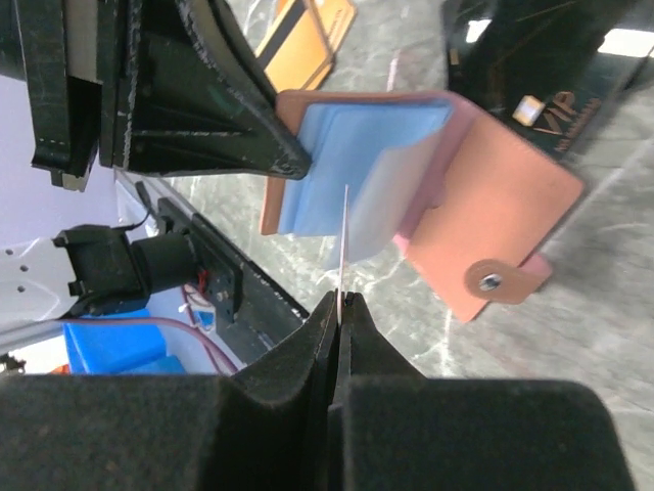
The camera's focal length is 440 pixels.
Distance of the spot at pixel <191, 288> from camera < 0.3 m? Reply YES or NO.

NO

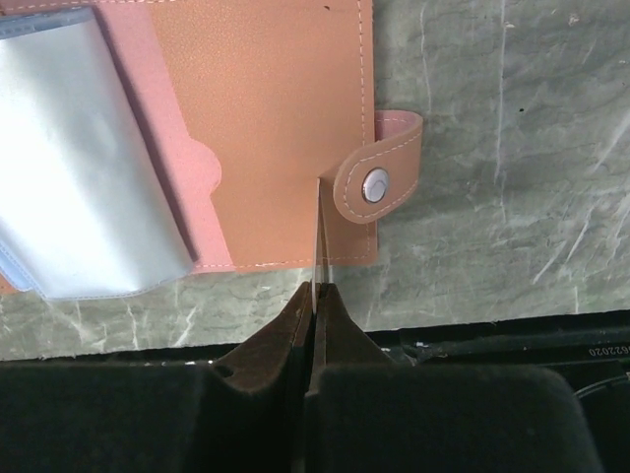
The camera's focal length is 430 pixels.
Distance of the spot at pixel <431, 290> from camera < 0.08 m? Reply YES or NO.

NO

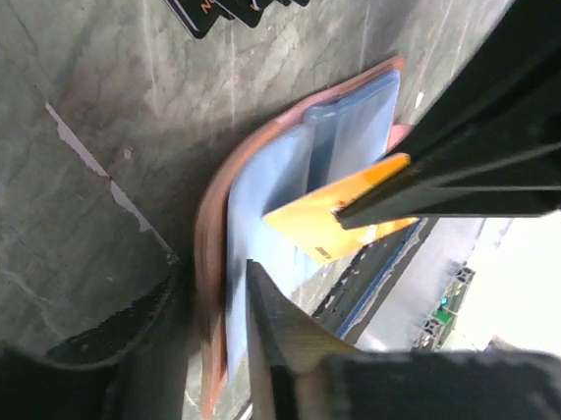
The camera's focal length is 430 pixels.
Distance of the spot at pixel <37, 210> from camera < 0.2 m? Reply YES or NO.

YES

